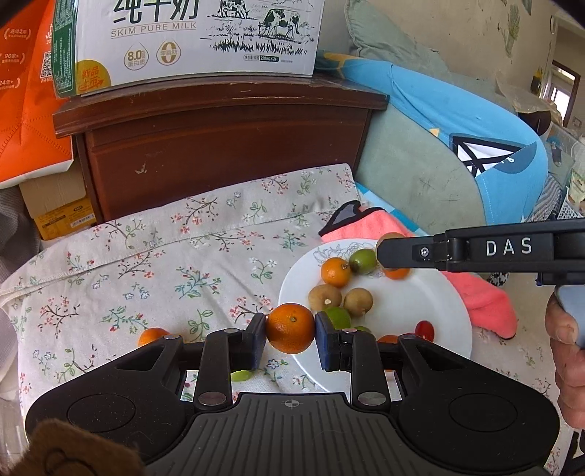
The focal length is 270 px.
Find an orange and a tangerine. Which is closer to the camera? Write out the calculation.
Orange: at (291, 323), depth ≈ 14.0 cm
Tangerine: at (147, 334), depth ≈ 18.7 cm
Compare the depths: 14.0 < 18.7
Answer: orange
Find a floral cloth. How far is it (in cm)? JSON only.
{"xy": [192, 266], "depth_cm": 28.2}
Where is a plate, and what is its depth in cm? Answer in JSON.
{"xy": [425, 296], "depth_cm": 27.8}
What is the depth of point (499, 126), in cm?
26.4
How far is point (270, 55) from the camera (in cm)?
31.2
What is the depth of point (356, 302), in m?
0.241
